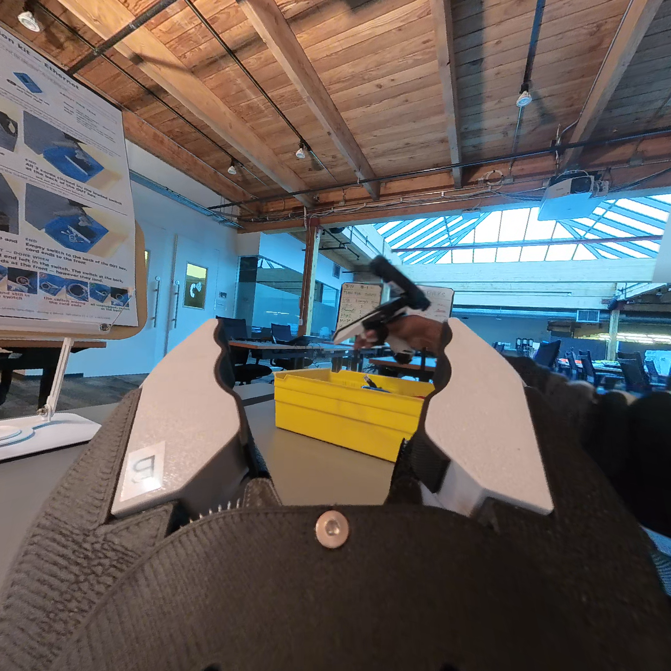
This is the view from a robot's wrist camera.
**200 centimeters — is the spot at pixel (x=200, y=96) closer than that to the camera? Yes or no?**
no

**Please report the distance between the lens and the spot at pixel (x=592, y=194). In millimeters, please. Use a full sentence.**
Seen from the camera, the spot at pixel (x=592, y=194) lies at a depth of 2930 millimeters.

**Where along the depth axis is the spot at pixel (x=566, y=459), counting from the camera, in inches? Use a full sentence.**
In this image, the depth of the spot at pixel (x=566, y=459) is roughly 2.5 inches.

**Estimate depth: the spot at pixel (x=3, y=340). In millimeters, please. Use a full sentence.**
The z-distance from the camera to the spot at pixel (x=3, y=340) is 1172 millimeters.

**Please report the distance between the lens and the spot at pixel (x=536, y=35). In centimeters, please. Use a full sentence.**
The distance between the lens and the spot at pixel (x=536, y=35) is 218.6 centimeters.

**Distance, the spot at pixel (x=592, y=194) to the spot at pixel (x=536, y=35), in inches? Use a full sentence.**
The distance separating the spot at pixel (x=592, y=194) and the spot at pixel (x=536, y=35) is roughly 62.5 inches.

